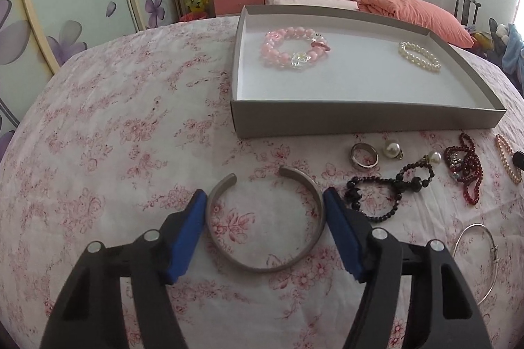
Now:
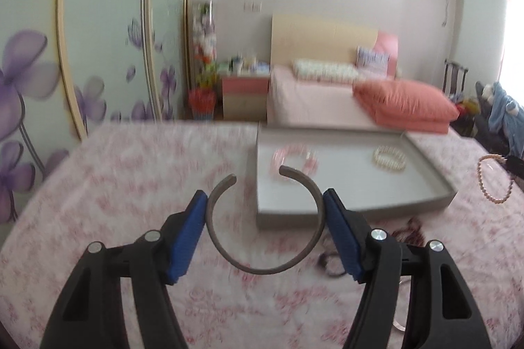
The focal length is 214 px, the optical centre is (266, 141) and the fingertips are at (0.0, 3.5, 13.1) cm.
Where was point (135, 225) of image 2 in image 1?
[78, 158]
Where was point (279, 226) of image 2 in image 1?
[271, 133]
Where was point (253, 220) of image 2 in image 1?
[230, 119]
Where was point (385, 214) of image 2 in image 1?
[427, 119]
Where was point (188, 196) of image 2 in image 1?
[142, 104]
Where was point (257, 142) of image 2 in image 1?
[243, 25]
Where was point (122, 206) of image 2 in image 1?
[68, 136]
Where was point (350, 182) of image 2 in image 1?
[374, 75]
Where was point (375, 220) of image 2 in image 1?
[414, 129]
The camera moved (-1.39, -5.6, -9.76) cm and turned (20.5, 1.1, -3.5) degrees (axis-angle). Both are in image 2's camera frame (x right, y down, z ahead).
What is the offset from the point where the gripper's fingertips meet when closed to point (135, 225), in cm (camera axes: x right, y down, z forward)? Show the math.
Same point in image 1: (78, 158)
Lens distortion: too large to triangulate
Depth ≈ 22.2 cm
Right of the camera ≈ -16.8 cm
Down from the camera ≈ 10.9 cm
Offset = (right, down, depth) - fingertips = (-16.8, 10.9, 22.2) - (0.0, 3.5, 13.1) = (-16.8, 7.4, 9.1) cm
Would closing now pinch that exact spot? no
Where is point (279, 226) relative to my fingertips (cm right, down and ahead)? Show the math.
Same point in image 1: (271, 133)
Lens distortion: too large to triangulate
Depth ≈ 24.1 cm
Right of the camera ≈ 1.6 cm
Down from the camera ≈ 10.3 cm
Offset = (right, down, depth) - fingertips = (1.6, 10.3, 24.1) - (0.0, 3.5, 13.1) = (1.6, 6.8, 11.0) cm
Would closing now pinch that exact spot? no
